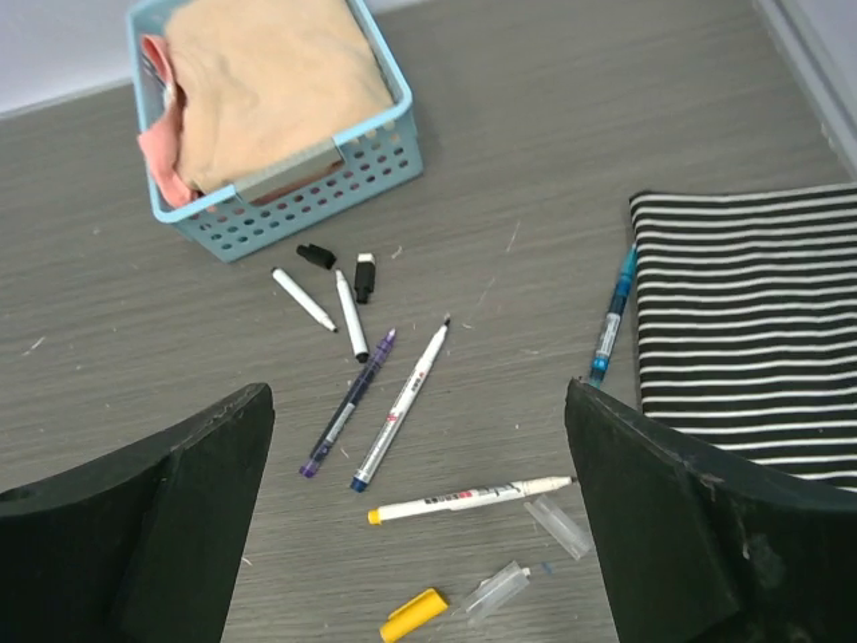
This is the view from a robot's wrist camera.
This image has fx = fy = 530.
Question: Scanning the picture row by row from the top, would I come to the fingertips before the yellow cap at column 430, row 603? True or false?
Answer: True.

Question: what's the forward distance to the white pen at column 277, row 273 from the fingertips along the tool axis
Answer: Around 8.9in to go.

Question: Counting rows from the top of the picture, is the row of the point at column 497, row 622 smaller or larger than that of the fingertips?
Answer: The row number is larger for the point at column 497, row 622.

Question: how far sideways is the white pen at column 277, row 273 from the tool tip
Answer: Roughly 4.5in left for the white pen at column 277, row 273.

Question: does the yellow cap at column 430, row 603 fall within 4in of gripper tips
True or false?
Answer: false

